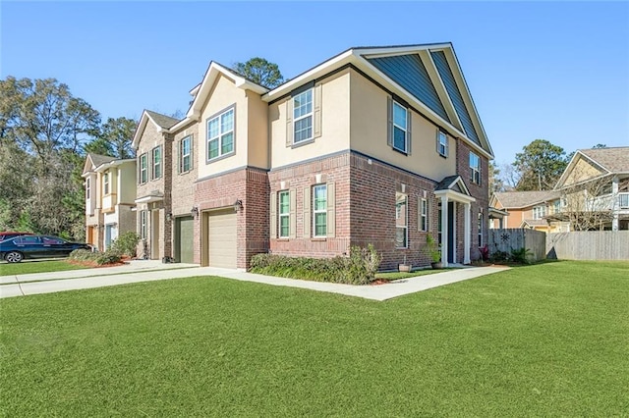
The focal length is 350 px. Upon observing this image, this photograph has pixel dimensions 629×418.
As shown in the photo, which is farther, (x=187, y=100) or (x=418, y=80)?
(x=187, y=100)

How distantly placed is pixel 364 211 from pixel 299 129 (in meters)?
3.72

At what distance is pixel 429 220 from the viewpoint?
14.6m

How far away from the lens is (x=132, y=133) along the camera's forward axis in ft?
143

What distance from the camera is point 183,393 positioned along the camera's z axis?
3.32 meters

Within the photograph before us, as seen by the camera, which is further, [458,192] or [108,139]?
[108,139]

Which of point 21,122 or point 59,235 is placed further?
point 21,122

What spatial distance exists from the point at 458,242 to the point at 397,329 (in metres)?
13.1

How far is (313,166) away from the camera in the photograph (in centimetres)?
1147

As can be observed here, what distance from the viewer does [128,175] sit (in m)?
22.9

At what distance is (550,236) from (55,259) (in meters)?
31.9

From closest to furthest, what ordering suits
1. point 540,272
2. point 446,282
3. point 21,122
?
point 446,282 < point 540,272 < point 21,122

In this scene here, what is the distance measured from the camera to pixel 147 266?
14734mm

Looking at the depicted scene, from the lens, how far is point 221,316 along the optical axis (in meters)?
5.72

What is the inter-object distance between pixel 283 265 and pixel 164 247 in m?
8.77

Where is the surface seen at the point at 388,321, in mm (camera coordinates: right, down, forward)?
(1168, 1771, 5500)

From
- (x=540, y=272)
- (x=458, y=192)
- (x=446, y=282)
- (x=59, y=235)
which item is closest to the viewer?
(x=446, y=282)

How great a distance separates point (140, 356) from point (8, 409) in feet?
4.16

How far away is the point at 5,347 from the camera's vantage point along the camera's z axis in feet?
14.6

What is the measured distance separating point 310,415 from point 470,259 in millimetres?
17198

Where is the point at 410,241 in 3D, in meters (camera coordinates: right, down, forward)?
(3.59, 1.24, 13.11)

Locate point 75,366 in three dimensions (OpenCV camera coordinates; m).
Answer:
(-2.68, 1.77, 3.91)

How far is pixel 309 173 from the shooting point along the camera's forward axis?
11.5m
